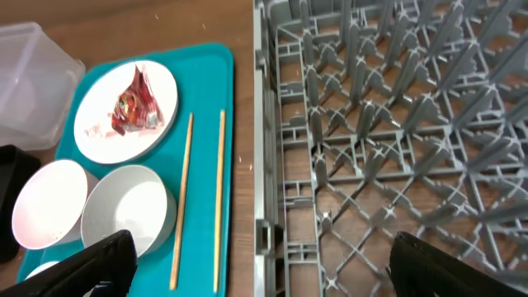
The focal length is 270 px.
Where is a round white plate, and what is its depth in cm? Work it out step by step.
Location: (107, 148)
Opposite edges: (84, 155), (168, 70)
Span in pixels = √((168 - 84)² + (155 - 70)²) = 120 px
Physical span ≈ 18.5 cm
Distance = focal length · physical span / span in pixels = 270 · 18.5 / 120 = 41.6 cm
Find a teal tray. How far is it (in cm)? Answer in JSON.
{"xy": [199, 64], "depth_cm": 45.2}
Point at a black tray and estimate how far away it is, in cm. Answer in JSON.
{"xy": [19, 164], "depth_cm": 41.7}
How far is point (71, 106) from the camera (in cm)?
47.0
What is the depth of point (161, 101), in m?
0.43
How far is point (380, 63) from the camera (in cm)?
36.1
